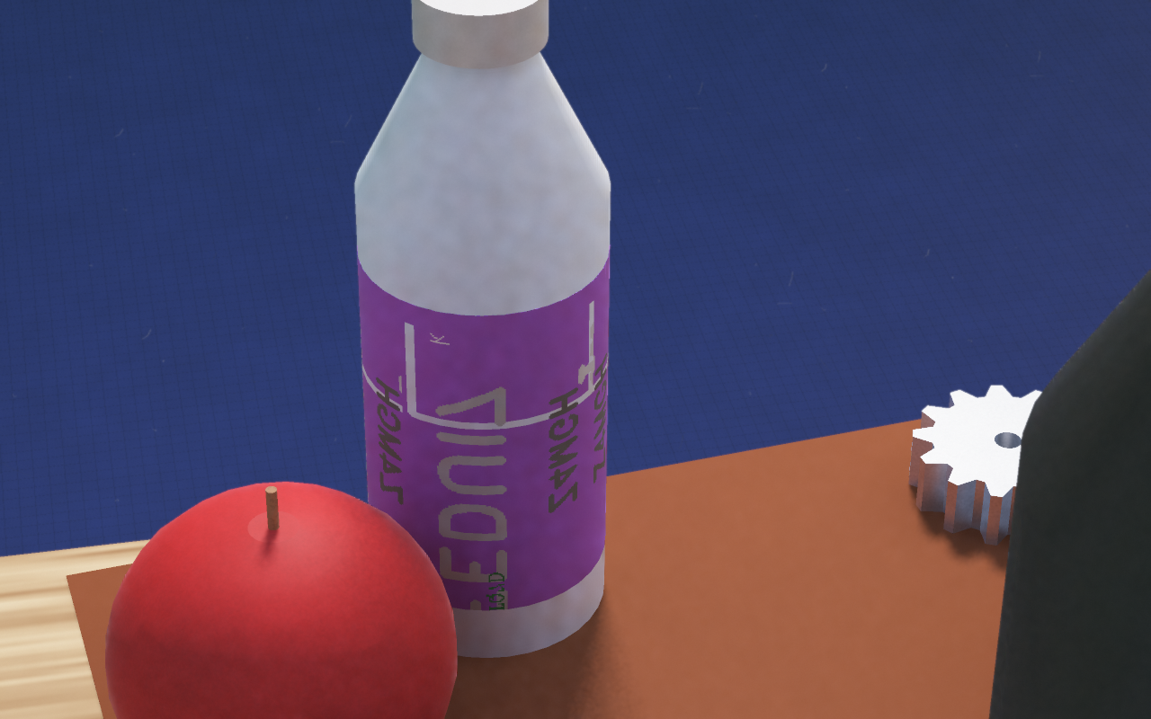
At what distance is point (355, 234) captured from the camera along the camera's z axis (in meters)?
2.285

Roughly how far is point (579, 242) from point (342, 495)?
0.255ft

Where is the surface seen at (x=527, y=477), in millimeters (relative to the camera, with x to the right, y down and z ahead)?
(-11, 28, 674)

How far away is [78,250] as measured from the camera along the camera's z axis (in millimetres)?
2263

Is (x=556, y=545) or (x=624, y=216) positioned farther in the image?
(x=624, y=216)

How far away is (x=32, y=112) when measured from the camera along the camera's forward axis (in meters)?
2.439

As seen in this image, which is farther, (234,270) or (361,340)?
(234,270)

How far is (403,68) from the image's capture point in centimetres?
250.5

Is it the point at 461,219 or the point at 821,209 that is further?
the point at 821,209

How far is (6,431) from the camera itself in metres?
2.065

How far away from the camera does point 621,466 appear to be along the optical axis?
2.035 meters

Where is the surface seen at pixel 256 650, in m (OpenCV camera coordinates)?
(-0.067, 0.061, 0.611)

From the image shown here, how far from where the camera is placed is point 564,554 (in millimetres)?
694

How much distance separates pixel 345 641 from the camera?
0.615m

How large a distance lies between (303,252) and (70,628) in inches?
61.43

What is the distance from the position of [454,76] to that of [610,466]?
1412 mm

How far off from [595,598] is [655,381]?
140.7cm
